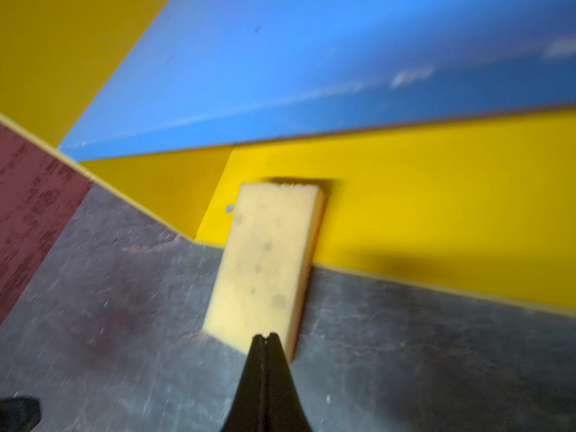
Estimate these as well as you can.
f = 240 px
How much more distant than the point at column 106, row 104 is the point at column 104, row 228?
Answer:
21.2 cm.
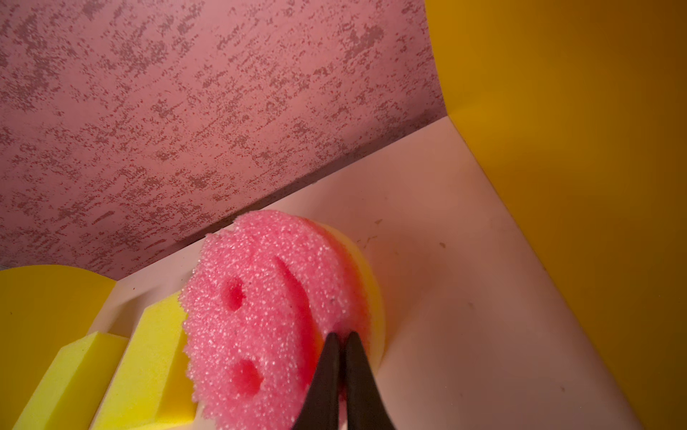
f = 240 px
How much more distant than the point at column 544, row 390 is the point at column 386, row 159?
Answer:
11.6 cm.
